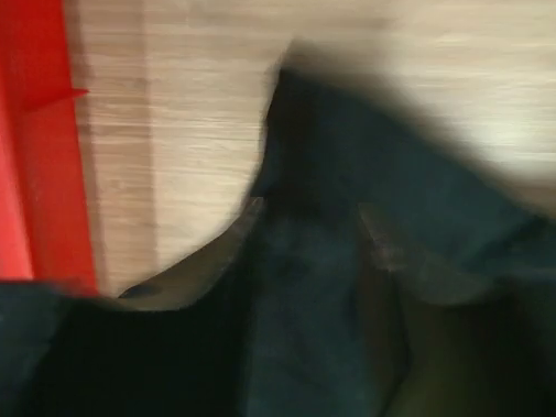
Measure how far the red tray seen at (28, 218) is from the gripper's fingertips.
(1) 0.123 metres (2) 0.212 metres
1
